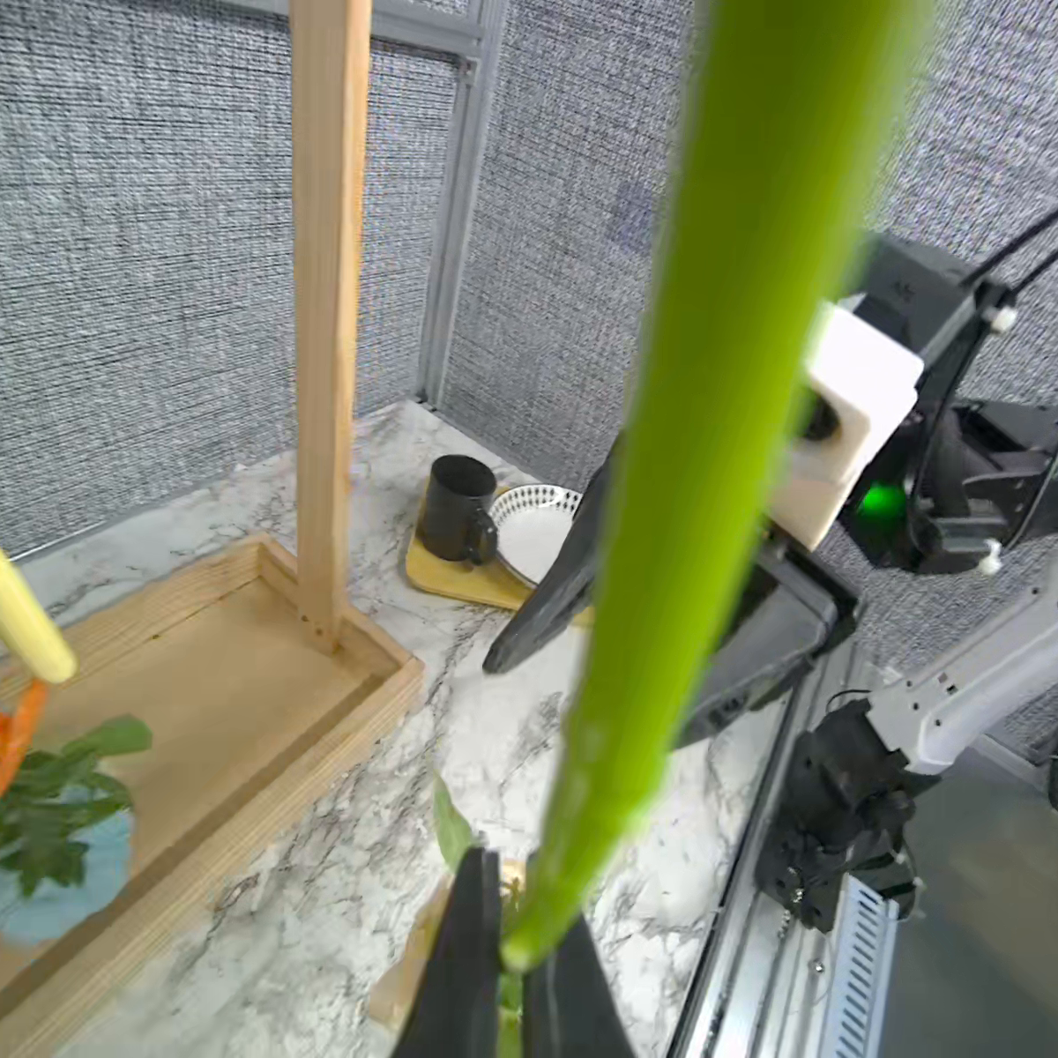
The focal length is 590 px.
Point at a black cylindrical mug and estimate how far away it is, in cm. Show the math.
Position in the image: (456, 531)
Endpoints: (454, 561), (465, 456)
Apparent size = √((465 − 454)² + (561 − 456)²) = 106 px
Actual size ≈ 12.0 cm
Depth = focal length × actual size / apparent size = 590 × 12.0 / 106 = 66.8 cm
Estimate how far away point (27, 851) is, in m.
0.30
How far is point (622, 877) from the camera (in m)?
0.50
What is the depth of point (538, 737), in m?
0.58
